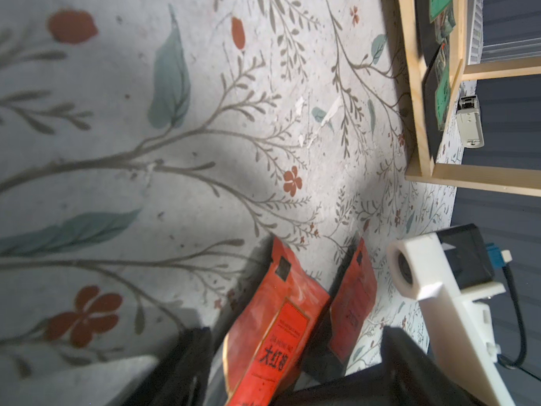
closest to cam between pixel <267, 84> and pixel <351, 125>?
Pixel <267, 84>
Between pixel <526, 225> and pixel <492, 272>, how far is it?
About 21.3 inches
How far is pixel <322, 374> from me, looking through this camera?
About 6.7 inches
What depth does the camera see pixel <492, 272> at?
About 5.4 inches
Pixel <176, 53> — depth?
About 3.1 inches
Camera distance of pixel <526, 225>?
About 19.5 inches
